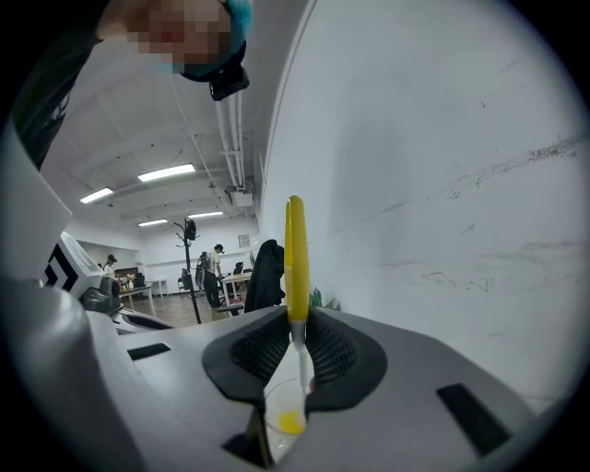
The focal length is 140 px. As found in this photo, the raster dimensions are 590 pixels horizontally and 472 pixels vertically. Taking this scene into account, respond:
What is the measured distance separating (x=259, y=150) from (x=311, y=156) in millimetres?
2440

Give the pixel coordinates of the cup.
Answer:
[278,419]

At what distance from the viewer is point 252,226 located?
225.44 inches

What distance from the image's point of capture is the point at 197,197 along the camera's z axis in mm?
4358

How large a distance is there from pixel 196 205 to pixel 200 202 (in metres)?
0.272

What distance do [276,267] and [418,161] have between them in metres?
0.769

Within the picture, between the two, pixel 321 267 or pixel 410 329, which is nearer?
pixel 410 329

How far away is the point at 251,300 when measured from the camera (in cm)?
76.8

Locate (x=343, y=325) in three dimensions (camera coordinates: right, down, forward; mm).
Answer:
(27, 53, 72)

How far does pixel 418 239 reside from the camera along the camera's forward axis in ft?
0.632

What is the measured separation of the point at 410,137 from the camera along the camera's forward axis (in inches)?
6.53

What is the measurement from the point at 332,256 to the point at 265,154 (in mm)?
1863

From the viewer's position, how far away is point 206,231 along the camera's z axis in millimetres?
5228

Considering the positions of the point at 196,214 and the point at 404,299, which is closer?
the point at 404,299

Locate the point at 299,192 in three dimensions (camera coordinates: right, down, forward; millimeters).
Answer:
(8, -236, 723)

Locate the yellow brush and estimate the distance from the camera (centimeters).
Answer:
(295, 249), 9.5 centimeters

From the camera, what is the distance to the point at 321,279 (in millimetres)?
594

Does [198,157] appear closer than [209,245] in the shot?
Yes

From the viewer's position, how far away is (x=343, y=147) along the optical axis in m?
0.338
